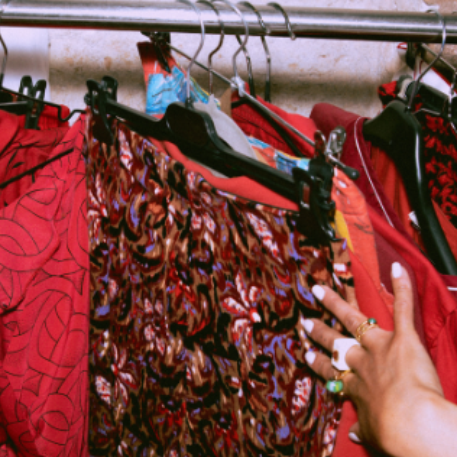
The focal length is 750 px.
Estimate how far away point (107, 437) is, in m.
0.79
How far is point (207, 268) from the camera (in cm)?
67.0
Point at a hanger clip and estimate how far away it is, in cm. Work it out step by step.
Pixel: (317, 194)
Endpoints: (315, 132), (318, 240)
Span in pixels = sqrt((318 - 315)**2 + (240 - 132)**2) = 108 px
Real span ~ 8.0 cm
Distance = focal length * real span / span in pixels = 750 * 8.0 / 108 = 55.6 cm
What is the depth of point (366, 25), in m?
0.67
